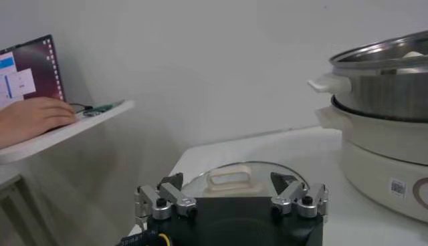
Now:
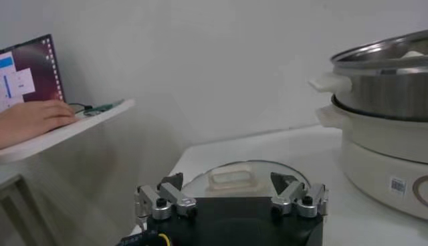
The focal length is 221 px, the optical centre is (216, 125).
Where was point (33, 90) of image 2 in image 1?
[34, 90]
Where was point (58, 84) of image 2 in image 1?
[59, 84]
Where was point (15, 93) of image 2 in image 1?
[16, 93]
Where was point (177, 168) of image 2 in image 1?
[177, 168]
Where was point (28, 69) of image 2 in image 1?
[29, 70]
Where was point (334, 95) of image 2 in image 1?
[333, 96]
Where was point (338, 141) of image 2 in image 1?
[338, 142]
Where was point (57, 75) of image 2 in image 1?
[58, 76]
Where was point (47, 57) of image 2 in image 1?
[47, 57]
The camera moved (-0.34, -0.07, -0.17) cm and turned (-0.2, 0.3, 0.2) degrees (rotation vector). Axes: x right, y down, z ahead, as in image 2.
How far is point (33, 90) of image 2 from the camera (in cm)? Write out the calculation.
In image 1: (34, 90)
Lens distortion: small
With the camera's turn undone = (34, 90) rotated by (0.2, -0.3, -0.2) degrees = (32, 90)
Disparity in x = 32 - 33 = -1 px, too small to triangulate
Estimated depth ≈ 70.1 cm
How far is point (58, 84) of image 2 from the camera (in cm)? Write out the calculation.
In image 1: (59, 84)
Lens distortion: small
With the camera's turn undone = (59, 84) rotated by (0.2, -0.3, -0.2) degrees = (57, 84)
Disparity in x = 57 - 58 = -1 px, too small to triangulate
Estimated depth ≈ 67.7 cm
